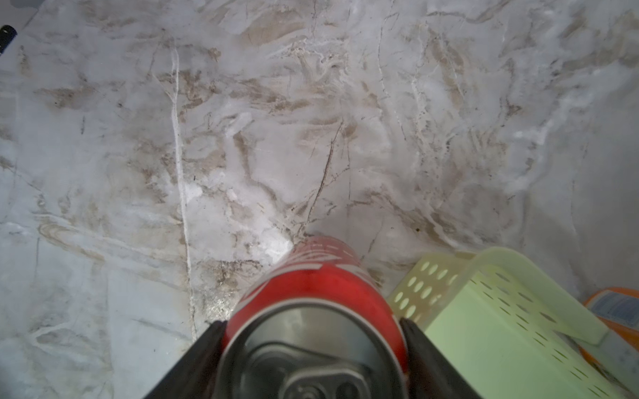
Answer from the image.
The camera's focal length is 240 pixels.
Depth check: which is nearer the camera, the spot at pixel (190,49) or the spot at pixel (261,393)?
The spot at pixel (261,393).
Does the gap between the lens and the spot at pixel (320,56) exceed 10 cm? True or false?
True.
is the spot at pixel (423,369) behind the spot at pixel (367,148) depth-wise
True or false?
False.
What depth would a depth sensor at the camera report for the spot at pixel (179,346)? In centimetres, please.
Roughly 20.9 cm.
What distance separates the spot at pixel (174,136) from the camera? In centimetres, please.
Roughly 22.2 cm.
